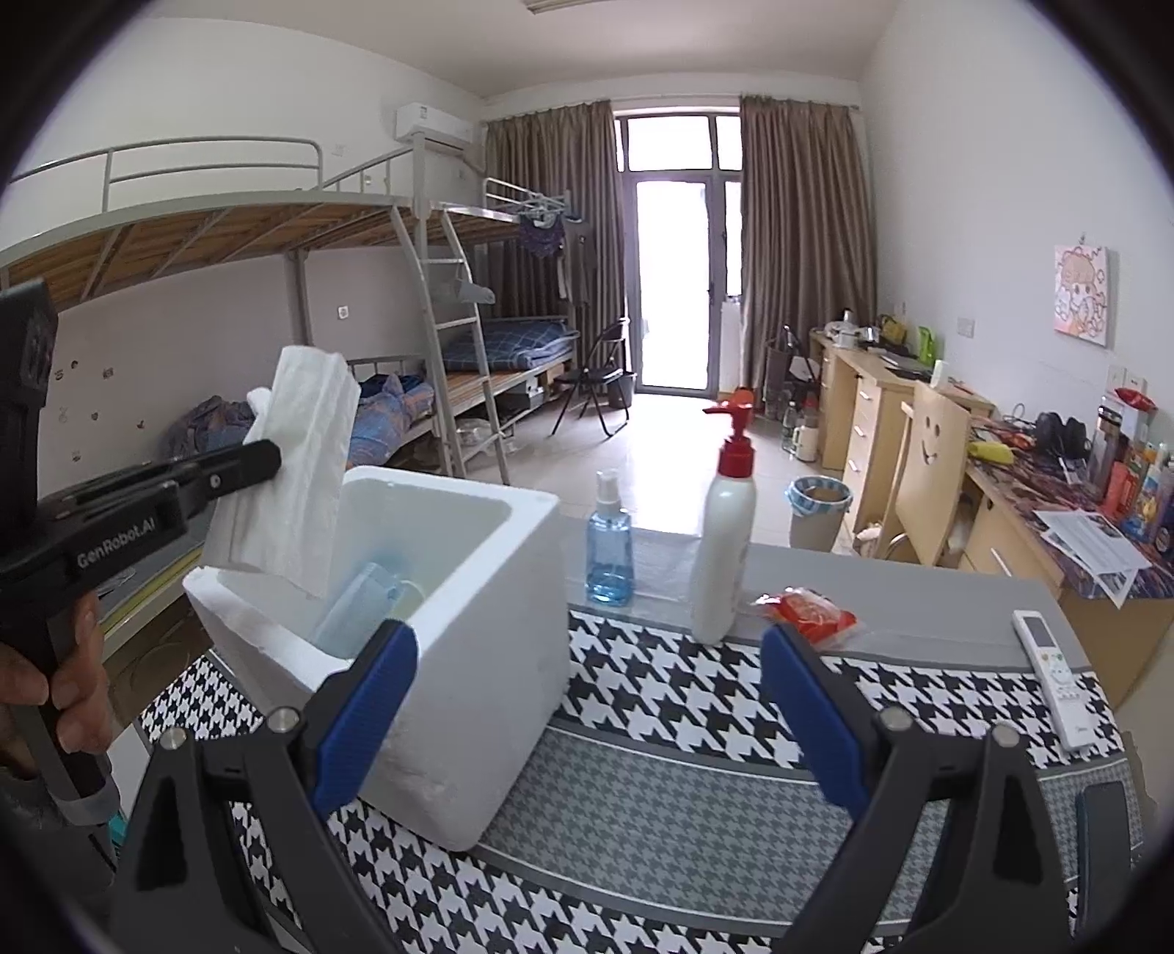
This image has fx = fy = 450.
If a tool sweeps the blue face mask leftward in the camera image, does the blue face mask get closer to the red packet seen at (811, 613)?
A) yes
B) no
-> B
Shove the red packet seen at (811, 613) away from the blue face mask: does it go right or left in this picture?
A) left
B) right
-> B
